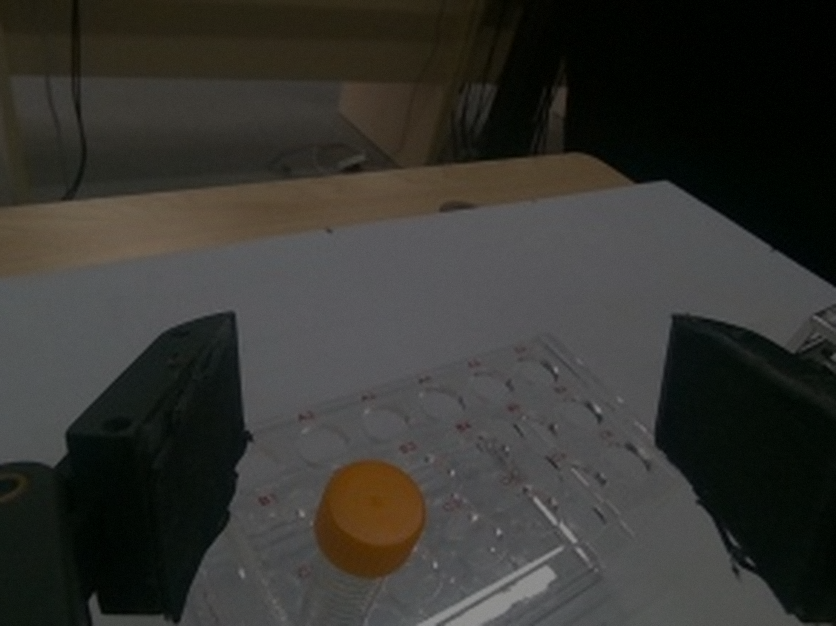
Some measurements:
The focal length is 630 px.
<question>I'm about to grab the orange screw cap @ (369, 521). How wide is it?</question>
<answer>20 millimeters</answer>
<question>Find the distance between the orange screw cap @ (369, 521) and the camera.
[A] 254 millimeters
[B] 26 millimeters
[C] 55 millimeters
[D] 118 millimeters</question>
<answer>D</answer>
